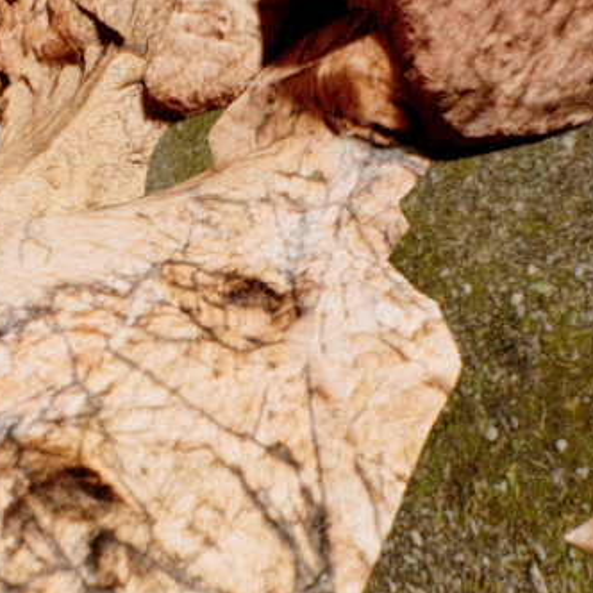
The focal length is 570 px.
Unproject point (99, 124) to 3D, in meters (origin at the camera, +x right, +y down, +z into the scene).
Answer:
(-2.44, -2.12, 6.67)

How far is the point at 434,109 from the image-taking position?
176 inches

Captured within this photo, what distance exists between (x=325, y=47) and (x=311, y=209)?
1645 millimetres

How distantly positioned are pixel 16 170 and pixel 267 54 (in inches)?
151

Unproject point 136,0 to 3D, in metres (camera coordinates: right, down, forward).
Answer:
(-2.13, -3.92, 7.16)

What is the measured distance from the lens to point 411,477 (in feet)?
13.0

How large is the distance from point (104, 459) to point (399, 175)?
3.12 metres

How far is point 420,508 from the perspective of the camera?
12.6 feet

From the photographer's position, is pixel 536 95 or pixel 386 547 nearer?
pixel 386 547

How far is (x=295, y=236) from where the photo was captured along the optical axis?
4.57 metres

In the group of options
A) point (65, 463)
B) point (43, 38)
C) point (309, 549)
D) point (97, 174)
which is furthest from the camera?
point (43, 38)

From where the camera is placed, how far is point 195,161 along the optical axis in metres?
6.22

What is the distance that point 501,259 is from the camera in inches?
163

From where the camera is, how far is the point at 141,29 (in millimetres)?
6994

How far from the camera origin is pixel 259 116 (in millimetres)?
5740

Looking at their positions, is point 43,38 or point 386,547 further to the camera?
point 43,38

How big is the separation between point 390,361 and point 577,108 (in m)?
2.17

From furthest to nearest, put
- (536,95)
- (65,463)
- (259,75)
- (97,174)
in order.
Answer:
(97,174) > (259,75) > (536,95) > (65,463)

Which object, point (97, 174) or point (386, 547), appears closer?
point (386, 547)

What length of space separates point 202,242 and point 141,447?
1.66 metres

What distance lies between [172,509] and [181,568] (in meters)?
0.35

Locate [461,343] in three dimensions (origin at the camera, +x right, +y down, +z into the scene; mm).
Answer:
(1100, 310, 4093)

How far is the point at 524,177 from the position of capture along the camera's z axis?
14.0ft
